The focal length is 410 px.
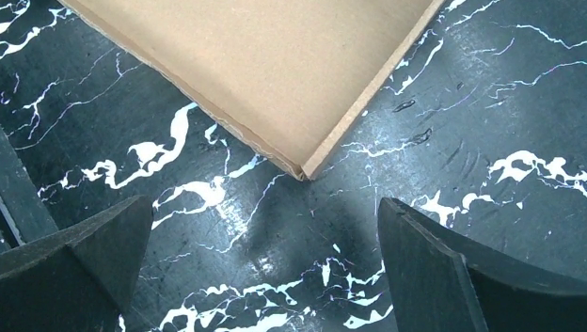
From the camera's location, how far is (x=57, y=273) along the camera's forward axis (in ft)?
0.283

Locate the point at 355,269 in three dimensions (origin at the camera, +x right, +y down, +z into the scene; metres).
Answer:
(0.037, 0.062, 0.246)

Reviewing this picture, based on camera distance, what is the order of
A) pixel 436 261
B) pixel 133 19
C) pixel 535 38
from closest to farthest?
1. pixel 436 261
2. pixel 535 38
3. pixel 133 19

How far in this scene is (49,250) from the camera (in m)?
0.091

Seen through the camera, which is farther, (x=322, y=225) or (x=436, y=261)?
(x=322, y=225)

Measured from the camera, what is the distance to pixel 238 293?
0.252 metres

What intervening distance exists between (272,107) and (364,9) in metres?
0.083

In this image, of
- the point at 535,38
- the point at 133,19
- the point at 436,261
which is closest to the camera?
the point at 436,261

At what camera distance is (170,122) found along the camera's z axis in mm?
260

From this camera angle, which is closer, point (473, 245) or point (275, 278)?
point (473, 245)

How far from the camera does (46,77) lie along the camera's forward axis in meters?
0.270

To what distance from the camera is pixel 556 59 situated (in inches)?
9.49

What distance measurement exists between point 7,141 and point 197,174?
0.138m

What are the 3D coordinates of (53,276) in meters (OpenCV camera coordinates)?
(-0.051, 0.023, 0.085)

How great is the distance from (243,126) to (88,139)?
105 millimetres

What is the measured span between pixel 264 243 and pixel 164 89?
11.8 cm

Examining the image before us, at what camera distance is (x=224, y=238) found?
254 millimetres

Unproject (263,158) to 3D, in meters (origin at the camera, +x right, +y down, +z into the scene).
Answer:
(-0.019, -0.005, 0.254)

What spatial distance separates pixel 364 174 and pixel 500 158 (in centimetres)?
8.0

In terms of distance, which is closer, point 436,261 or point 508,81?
point 436,261

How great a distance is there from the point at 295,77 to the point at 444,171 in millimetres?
106

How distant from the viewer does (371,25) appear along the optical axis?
25.0cm

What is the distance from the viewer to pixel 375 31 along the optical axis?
25.0cm
